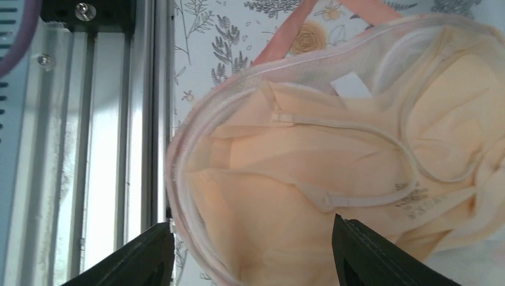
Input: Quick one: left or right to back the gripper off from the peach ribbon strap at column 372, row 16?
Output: left
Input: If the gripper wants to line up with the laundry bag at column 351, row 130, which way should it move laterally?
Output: right
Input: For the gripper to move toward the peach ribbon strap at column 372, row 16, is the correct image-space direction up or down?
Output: up
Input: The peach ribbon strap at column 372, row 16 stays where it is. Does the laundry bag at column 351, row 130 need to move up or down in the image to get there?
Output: up
